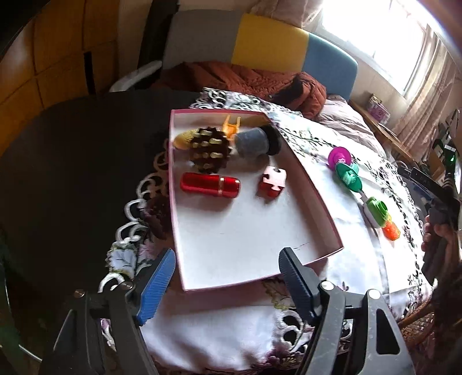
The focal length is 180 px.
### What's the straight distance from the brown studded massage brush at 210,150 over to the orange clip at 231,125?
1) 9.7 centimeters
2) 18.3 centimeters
1

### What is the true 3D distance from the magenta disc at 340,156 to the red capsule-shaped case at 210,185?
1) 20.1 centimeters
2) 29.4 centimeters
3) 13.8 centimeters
2

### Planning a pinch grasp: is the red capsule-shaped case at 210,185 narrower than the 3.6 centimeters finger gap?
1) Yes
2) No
1

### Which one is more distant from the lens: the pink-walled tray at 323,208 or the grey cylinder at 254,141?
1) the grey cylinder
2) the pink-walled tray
1

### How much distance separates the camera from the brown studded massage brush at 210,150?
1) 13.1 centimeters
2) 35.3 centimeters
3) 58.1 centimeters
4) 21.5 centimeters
4

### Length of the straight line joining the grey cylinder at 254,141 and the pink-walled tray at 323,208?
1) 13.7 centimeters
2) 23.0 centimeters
1

